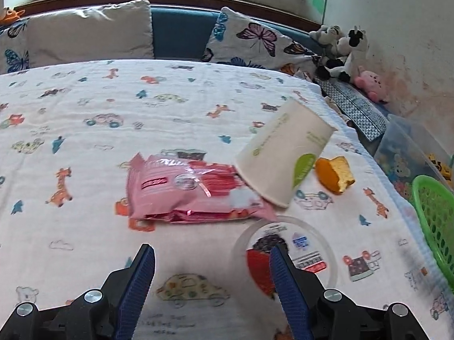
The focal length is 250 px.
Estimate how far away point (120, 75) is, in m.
0.393
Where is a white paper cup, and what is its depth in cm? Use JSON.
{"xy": [285, 148], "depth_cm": 19.4}
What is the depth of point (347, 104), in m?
1.026
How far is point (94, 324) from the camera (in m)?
0.062
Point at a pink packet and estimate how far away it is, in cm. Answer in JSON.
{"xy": [165, 188], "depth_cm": 19.0}
